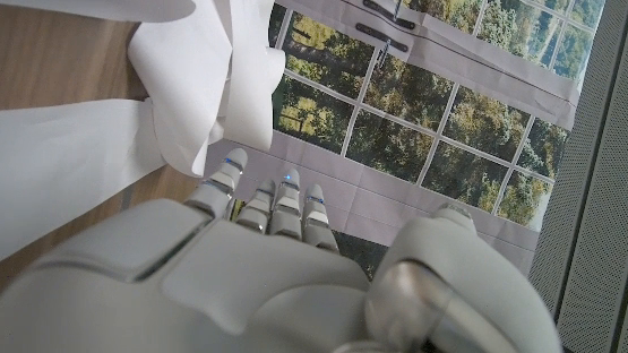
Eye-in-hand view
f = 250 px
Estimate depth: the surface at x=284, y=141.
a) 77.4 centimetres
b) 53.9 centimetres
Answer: b)
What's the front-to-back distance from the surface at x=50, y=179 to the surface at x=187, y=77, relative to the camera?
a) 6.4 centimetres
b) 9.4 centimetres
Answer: a)
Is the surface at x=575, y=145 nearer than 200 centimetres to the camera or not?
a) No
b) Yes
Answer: b)
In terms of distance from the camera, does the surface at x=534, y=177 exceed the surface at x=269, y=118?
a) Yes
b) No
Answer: a)
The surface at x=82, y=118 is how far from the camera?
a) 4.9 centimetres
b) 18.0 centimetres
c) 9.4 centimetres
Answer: b)
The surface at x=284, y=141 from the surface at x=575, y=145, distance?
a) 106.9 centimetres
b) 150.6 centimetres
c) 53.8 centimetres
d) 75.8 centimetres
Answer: b)
